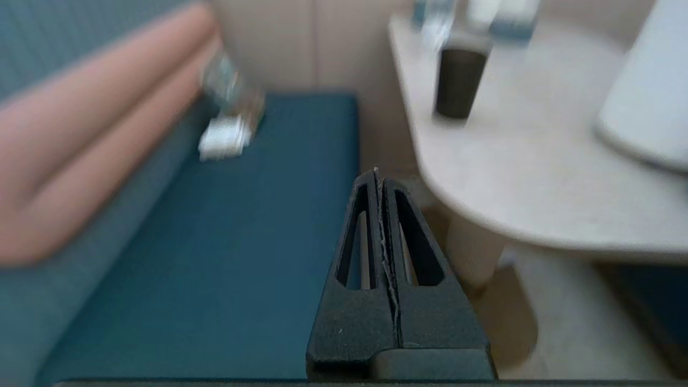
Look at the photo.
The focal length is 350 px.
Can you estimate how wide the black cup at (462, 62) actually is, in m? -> Somewhere near 0.06 meters.
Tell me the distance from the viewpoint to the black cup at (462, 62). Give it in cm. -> Somewhere near 52 centimeters.
